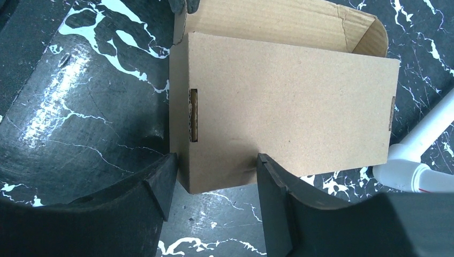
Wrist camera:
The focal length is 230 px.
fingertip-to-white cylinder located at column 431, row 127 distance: 28.5cm
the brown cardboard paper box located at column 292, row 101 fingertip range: 6.3cm
